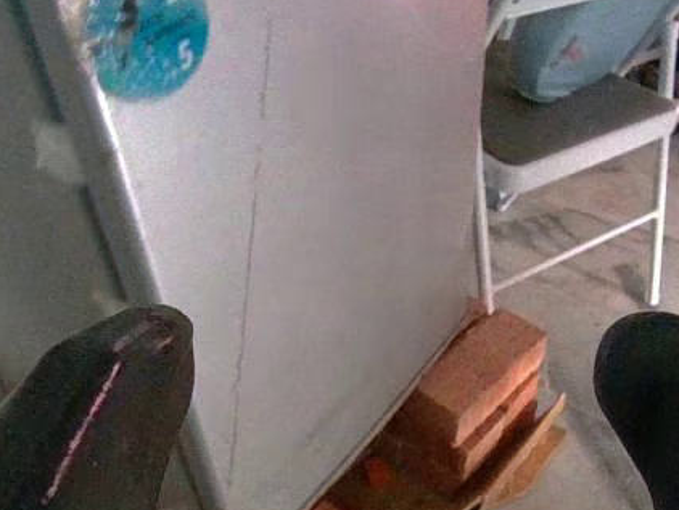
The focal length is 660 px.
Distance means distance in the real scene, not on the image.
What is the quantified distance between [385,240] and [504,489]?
470mm

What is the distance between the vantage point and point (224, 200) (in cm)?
44.4

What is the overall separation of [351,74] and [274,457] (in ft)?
1.132

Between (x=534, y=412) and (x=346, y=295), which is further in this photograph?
(x=534, y=412)

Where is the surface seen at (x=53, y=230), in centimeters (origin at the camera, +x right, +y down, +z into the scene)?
(-19.2, -1.6, 44.8)

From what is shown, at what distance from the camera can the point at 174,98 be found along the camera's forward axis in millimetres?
388

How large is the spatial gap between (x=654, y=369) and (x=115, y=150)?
1.111ft

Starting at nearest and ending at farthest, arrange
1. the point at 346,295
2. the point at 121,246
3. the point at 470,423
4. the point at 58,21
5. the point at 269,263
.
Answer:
the point at 58,21, the point at 121,246, the point at 269,263, the point at 346,295, the point at 470,423

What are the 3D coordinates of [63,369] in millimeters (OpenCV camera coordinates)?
(-31, 13, 73)

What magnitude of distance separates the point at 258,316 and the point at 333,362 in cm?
15.2

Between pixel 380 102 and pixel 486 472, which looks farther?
pixel 486 472

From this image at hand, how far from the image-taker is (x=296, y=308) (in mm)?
547

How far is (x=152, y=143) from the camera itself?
1.268 ft

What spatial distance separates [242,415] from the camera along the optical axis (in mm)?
537

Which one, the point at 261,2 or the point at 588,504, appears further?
the point at 588,504

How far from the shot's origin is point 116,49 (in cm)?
35.3

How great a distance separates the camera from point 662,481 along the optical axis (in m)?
0.084

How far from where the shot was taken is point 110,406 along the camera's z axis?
0.072m

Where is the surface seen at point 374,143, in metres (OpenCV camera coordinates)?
(0.029, -0.094, 0.569)

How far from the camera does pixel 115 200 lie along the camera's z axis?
1.266 feet

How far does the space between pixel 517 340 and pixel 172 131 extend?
0.646m

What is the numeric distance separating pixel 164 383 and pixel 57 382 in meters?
0.021

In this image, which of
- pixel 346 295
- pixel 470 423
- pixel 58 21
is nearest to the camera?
pixel 58 21
